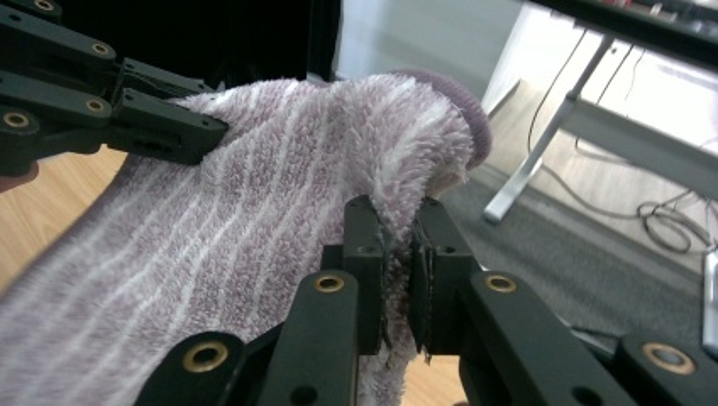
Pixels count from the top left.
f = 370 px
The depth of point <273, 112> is 135 mm.
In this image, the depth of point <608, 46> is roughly 1143 mm.
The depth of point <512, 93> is 2055 mm.
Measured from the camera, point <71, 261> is 104 mm away.
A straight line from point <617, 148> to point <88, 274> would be 1644 mm long.
